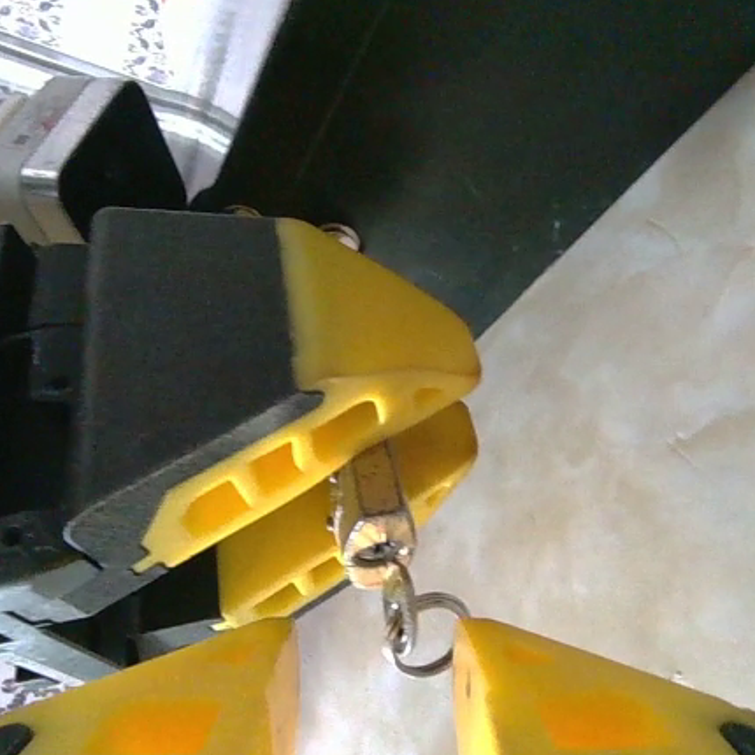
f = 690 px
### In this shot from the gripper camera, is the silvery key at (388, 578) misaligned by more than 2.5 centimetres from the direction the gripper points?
No

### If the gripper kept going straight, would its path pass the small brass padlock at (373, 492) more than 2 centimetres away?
No

